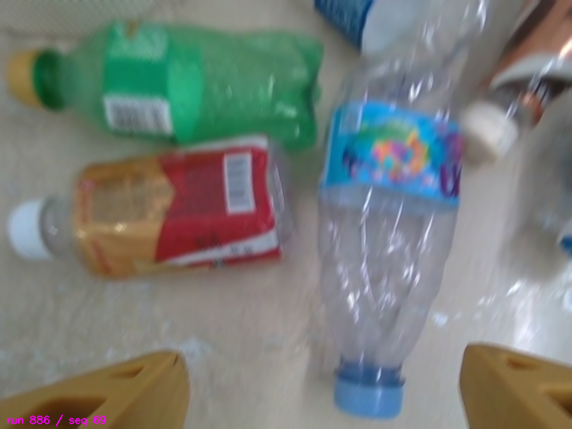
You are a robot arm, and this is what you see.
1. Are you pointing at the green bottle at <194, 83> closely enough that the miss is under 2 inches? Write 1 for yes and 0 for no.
0
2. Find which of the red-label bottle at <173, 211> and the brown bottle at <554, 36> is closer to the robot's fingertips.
Looks like the red-label bottle.
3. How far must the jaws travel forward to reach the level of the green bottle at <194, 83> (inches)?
About 5.0 inches.
